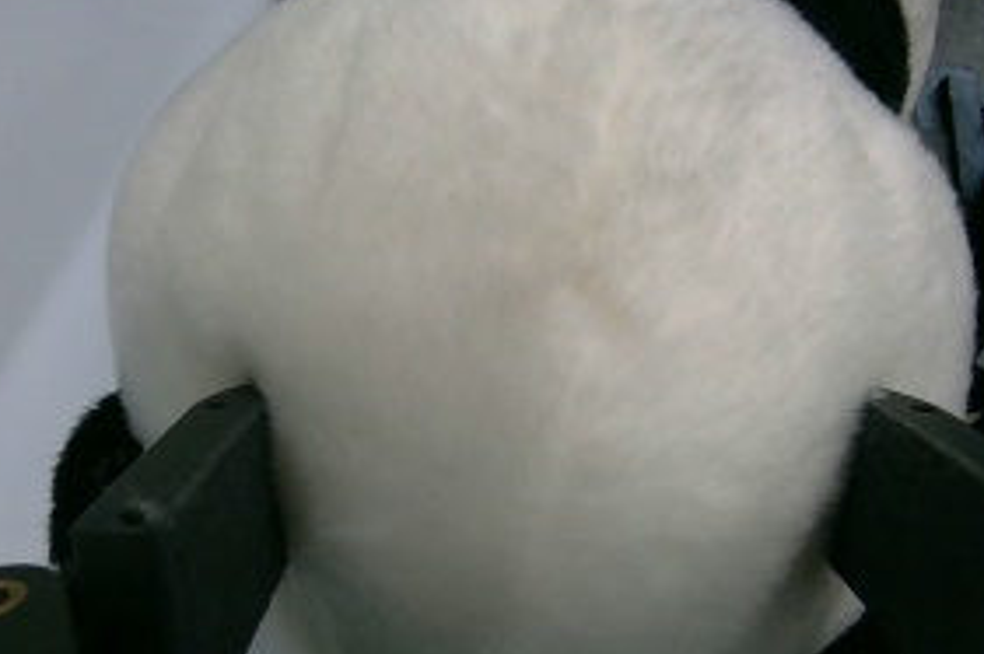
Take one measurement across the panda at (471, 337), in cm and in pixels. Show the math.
Physical span ≈ 10.8 cm
Opposite edges: (113, 337), (971, 337)
Span in the image = 971 − 113 = 858 px
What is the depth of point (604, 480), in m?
0.074
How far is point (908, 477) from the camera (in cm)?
7.4
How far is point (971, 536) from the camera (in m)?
0.066
